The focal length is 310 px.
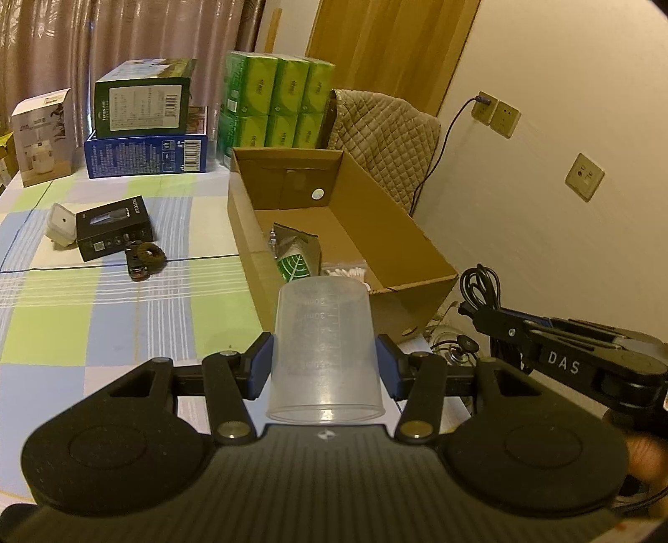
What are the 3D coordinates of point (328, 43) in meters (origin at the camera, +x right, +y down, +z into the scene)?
(0.008, -0.578, 0.665)

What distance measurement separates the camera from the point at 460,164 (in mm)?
893

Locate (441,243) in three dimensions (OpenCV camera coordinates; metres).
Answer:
(0.397, -0.072, 1.014)

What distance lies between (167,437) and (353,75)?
908 mm

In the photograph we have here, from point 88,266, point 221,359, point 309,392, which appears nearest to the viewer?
point 221,359

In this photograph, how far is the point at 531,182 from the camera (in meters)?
0.674

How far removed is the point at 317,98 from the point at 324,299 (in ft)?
2.199

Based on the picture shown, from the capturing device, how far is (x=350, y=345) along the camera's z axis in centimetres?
13.0

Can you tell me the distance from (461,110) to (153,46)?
1397mm

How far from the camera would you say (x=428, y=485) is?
1.70 inches

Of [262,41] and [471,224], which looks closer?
[471,224]

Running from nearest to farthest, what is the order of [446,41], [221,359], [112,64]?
[221,359] → [446,41] → [112,64]

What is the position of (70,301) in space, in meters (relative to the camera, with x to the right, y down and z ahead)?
(-0.355, 0.051, 0.325)

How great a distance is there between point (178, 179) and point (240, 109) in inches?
7.67

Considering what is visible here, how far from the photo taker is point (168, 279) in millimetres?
408

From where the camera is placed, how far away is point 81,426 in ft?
0.154

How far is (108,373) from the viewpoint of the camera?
279 mm

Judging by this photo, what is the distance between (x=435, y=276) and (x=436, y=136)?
74.1 centimetres

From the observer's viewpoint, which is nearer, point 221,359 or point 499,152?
point 221,359

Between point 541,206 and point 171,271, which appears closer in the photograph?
point 171,271

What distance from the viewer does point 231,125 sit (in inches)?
23.39

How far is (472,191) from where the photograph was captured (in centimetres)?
86.8

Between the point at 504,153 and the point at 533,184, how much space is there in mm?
130
